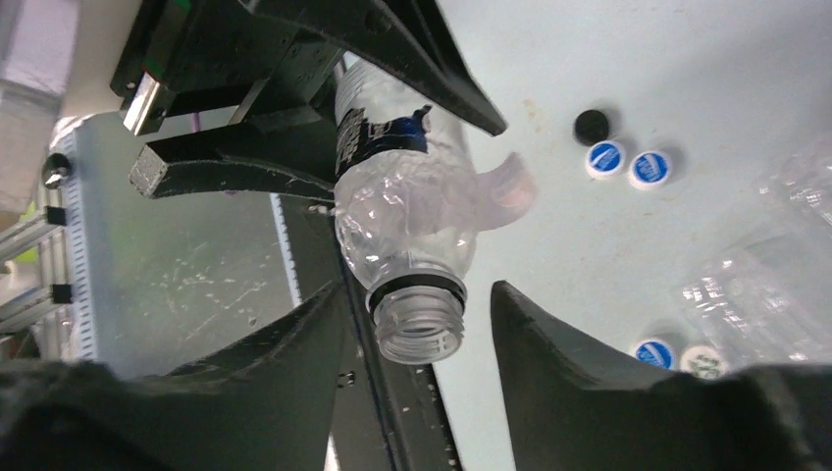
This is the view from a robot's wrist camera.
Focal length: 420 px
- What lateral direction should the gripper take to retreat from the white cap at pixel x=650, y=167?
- left
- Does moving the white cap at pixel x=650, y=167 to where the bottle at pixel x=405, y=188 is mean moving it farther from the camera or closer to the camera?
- closer
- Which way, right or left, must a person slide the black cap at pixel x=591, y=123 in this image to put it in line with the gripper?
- left
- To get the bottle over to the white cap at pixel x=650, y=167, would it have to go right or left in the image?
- right
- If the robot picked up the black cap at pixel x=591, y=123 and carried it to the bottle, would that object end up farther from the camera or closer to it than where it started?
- closer
